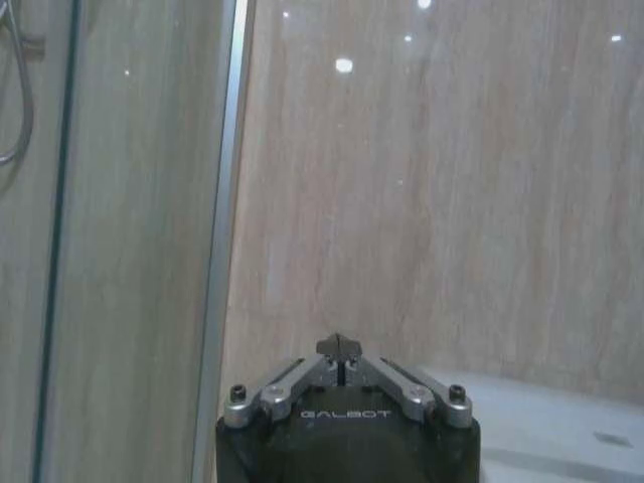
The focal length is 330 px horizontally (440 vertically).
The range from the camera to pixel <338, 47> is 660 mm.
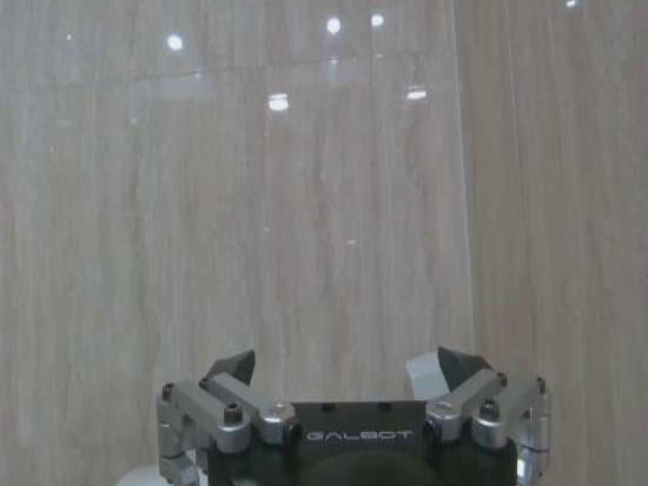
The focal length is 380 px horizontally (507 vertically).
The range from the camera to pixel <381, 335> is 769 mm.
